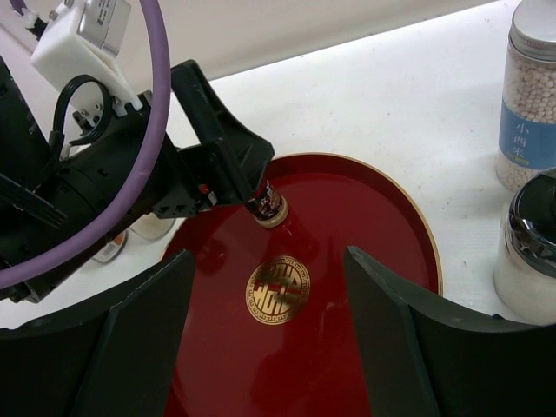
Give the along-axis distance from the fingertip plane to the blue-labelled jar at (527, 119).
A: 10.6 cm
B: 28.6 cm
C: 6.4 cm
D: 17.4 cm

A: 10.6 cm

Figure out the distance from the fingertips to the red tray at (269, 349).
A: 9.5 cm
B: 4.7 cm
C: 38.8 cm
D: 19.2 cm

D: 19.2 cm

The blue-labelled jar at (527, 119) on the left side of the tool?
A: No
B: Yes

A: No

